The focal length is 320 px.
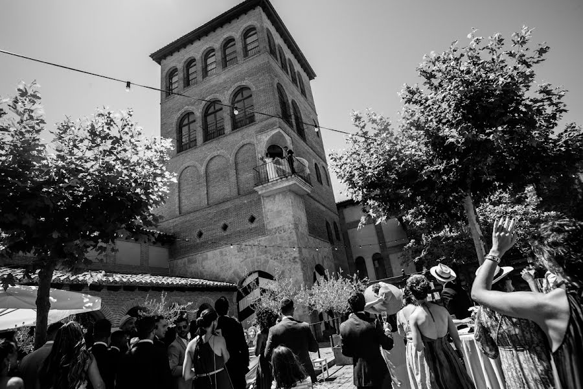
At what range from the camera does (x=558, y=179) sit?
8445 mm

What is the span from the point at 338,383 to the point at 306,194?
11.2 meters

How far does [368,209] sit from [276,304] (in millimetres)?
5155

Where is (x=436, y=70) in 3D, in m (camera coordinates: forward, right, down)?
(8.03, 3.63, -3.10)

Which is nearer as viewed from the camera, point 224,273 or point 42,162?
point 42,162

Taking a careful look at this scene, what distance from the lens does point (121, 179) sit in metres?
5.87

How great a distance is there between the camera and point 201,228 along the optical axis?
58.2 ft

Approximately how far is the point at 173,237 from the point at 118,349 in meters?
14.5

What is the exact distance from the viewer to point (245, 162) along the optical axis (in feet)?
58.6

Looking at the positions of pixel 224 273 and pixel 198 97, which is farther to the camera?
pixel 198 97

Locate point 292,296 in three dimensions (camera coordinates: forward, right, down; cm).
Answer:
(1388, 4, 440)

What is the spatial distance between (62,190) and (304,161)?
13174 mm

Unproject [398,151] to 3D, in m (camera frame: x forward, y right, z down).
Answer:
(8.85, 2.93, -1.19)

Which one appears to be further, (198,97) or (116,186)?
(198,97)

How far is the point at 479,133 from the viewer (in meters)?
7.37

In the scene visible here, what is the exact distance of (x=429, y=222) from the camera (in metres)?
9.84

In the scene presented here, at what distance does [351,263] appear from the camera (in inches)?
870

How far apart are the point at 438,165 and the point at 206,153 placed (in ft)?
46.9

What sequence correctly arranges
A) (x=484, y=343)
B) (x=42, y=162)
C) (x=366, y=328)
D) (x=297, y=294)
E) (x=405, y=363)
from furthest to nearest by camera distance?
(x=297, y=294)
(x=42, y=162)
(x=405, y=363)
(x=366, y=328)
(x=484, y=343)

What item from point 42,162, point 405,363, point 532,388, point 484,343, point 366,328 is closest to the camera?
point 532,388

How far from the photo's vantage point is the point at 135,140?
21.3 feet

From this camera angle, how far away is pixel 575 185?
1941 cm

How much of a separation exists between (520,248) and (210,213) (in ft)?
55.3
